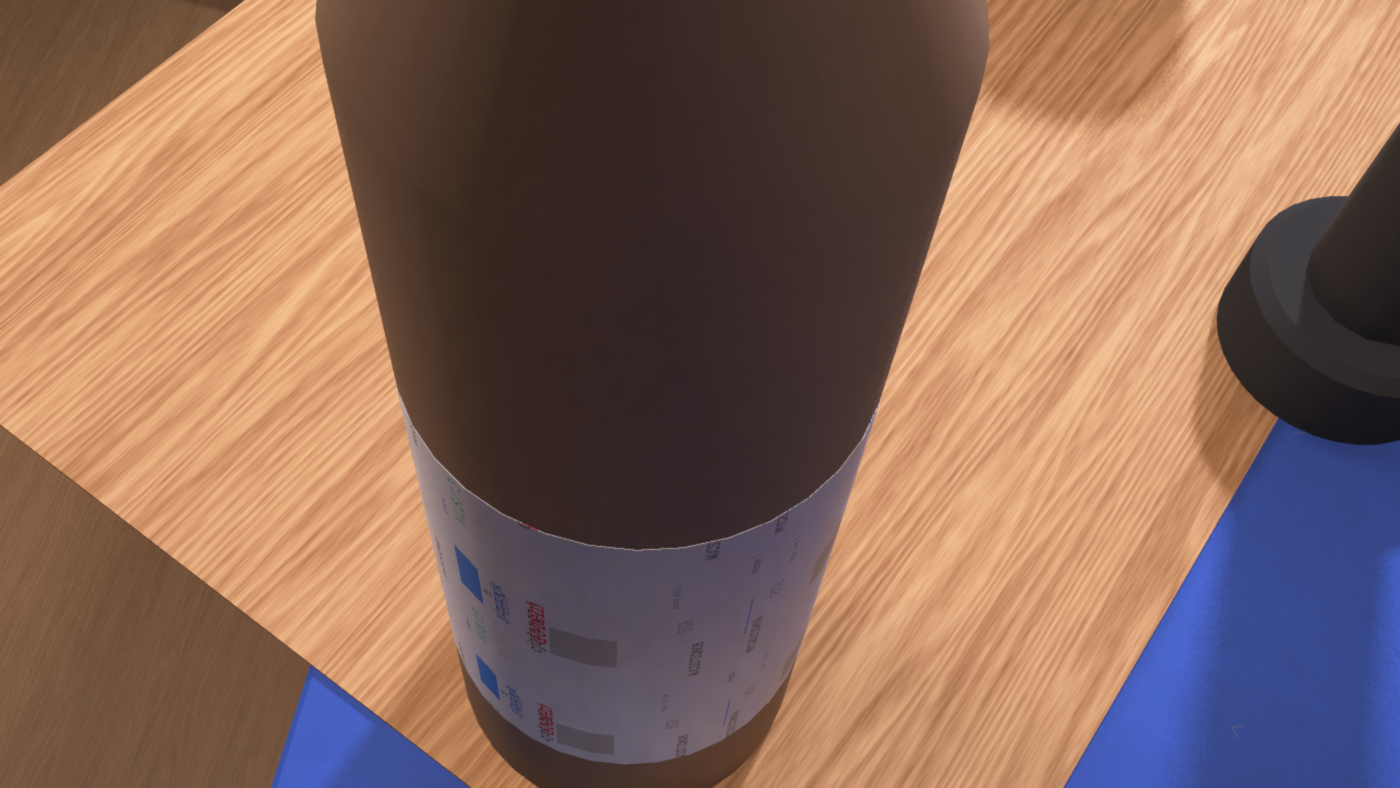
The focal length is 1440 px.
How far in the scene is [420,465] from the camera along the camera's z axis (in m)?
0.254

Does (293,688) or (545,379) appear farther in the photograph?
(293,688)

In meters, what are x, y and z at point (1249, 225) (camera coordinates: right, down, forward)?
(0.182, -0.056, 0.477)

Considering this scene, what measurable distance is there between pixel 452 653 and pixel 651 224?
24.4 cm

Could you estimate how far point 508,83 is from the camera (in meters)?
0.158

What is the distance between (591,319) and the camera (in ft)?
0.579

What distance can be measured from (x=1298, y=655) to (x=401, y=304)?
11.78 inches

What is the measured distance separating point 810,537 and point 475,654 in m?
0.093

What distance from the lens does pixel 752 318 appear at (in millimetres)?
179

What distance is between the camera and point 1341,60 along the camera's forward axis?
0.520 meters

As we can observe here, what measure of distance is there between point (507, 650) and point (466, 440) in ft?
0.274

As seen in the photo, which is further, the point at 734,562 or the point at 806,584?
the point at 806,584

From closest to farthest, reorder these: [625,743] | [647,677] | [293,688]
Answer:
[647,677] < [625,743] < [293,688]

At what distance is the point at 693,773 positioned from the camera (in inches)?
13.68

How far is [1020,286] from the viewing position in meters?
0.458

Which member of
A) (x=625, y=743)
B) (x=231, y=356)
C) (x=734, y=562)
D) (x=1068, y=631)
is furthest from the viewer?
(x=231, y=356)

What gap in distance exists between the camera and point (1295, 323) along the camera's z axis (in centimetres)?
41.3

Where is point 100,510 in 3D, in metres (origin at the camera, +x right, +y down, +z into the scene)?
(-0.545, 0.106, 1.305)

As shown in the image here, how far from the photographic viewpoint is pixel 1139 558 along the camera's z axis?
41.0 cm

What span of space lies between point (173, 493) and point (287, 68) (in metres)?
0.162

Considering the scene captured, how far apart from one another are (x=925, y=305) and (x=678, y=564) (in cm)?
23.3

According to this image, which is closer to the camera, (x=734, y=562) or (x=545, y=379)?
(x=545, y=379)

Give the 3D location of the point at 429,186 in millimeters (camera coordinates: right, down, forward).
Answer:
(-32, -24, 168)
